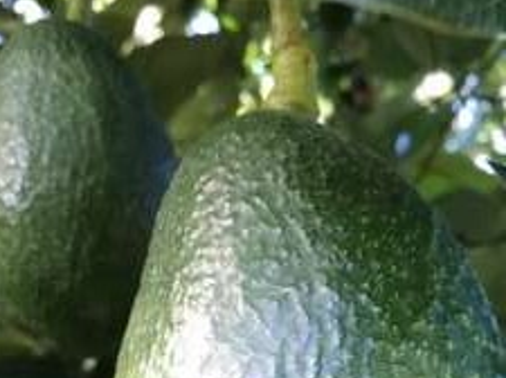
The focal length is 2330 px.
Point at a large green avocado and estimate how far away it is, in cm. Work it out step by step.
Location: (61, 185)
Endpoints: (61, 21), (64, 349)
Apparent size = √((64 − 61)² + (349 − 21)²) = 328 px
True size ≈ 10.8 cm
Depth = focal length × true size ÷ apparent size = 2330 × 10.8 ÷ 328 = 76.7 cm
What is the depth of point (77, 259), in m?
0.76
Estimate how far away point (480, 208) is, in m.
0.97
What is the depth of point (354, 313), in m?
0.60
